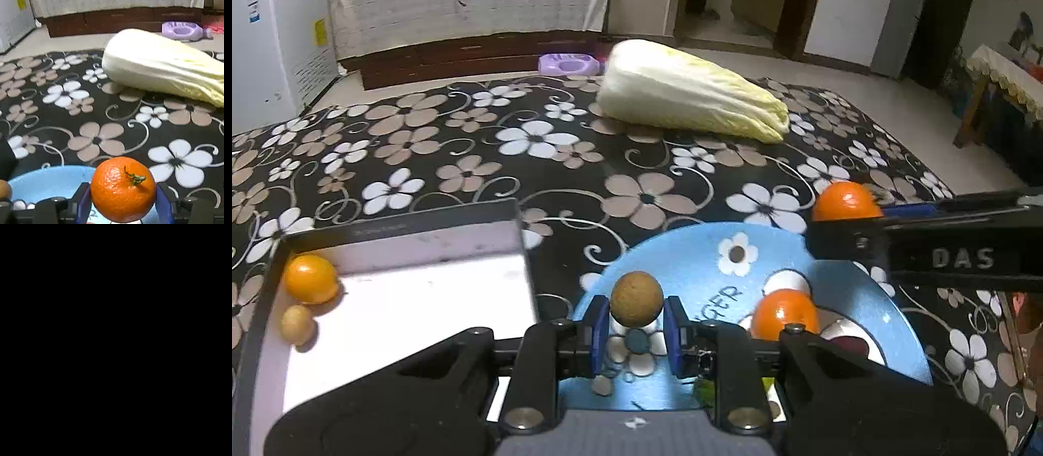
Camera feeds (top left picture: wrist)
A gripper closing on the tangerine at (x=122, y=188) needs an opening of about 3.5cm.
